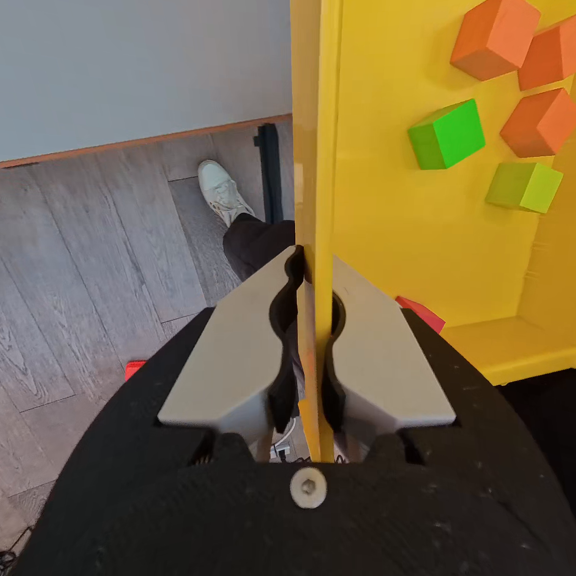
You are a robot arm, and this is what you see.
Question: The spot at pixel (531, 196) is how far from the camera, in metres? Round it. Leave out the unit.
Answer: 0.17

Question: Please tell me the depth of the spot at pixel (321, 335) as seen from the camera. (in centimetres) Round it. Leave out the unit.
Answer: 10

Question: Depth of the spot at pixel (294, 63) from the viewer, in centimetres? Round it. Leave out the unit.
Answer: 12

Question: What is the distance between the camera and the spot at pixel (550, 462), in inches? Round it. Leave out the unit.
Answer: 7

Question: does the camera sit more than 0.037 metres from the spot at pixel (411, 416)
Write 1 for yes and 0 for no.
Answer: 1

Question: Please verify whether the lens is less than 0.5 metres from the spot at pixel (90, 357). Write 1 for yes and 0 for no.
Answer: 0

